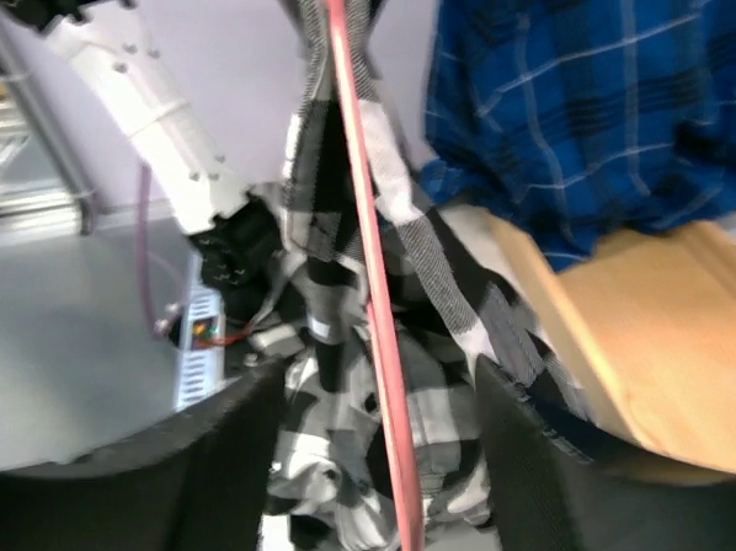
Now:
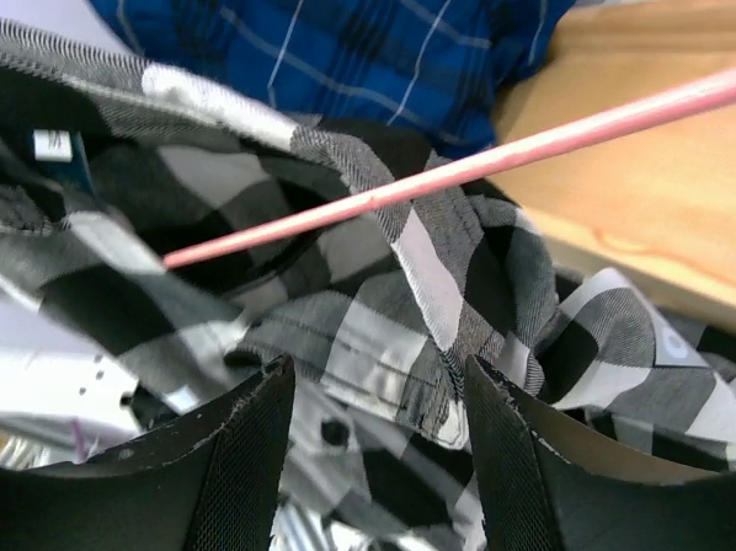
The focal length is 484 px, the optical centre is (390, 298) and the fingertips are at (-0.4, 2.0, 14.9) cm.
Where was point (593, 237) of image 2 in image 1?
[624, 397]
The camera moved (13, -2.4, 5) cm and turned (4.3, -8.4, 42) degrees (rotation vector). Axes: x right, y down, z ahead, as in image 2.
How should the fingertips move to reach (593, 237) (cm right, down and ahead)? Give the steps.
Same point in image 1: (624, 397)
Lens distortion: small
Corrected for the turn = (624, 397) rotated by (-4.3, 8.4, -42) degrees = (735, 215)
Disparity in x = 735 - 593 = 142 px
Pixels from centre = 735 - 390 = 345 px
Depth = (focal length * move right - pixels from centre * move ahead) / disparity = (484 * 13 - 345 * 5) / 142 = (6292 - 1725) / 142 = 4567 / 142 = 32.2 cm
Right of the camera: about 13.7 cm
Down from the camera: about -4.0 cm
Offset = (right, down, depth) - fingertips = (13.7, -4.0, 32.2) - (-0.4, 2.0, 14.9) = (14.1, -6.0, 17.3) cm
Between the fingers? no
